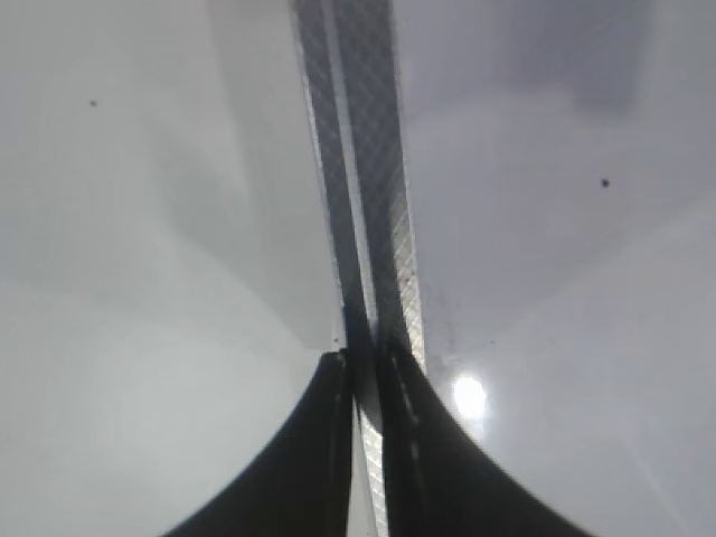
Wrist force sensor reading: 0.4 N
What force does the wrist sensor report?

0.4 N

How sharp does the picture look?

Soft and somewhat blurry.

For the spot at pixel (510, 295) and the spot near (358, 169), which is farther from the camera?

the spot at pixel (510, 295)

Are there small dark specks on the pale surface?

Yes, a few small dark specks are scattered on it.

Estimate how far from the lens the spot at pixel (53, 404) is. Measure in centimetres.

Roughly 16.2 centimeters from the viewpoint.

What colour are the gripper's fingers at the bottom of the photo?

The gripper's fingers are black.

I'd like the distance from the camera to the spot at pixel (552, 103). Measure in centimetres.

It's roughly 13.3 centimeters from the lens.

